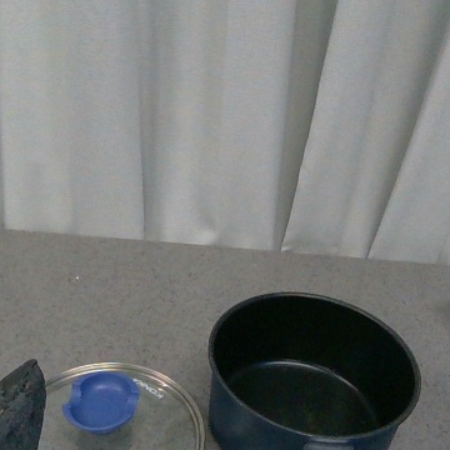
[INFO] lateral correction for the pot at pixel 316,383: Right
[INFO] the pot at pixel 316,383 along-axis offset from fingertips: 29.7 centimeters
